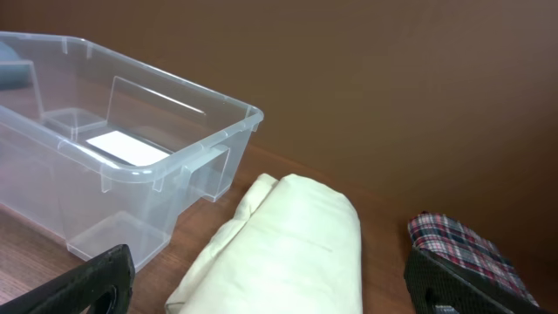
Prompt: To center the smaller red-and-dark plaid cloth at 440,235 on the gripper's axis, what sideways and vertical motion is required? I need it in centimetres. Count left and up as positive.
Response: (-25, -22)

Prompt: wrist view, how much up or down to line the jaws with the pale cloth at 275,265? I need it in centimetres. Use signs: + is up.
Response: -15

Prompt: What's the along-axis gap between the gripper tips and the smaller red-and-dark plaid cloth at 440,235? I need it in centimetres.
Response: 27

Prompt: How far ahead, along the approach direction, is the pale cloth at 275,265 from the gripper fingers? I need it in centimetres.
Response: 14

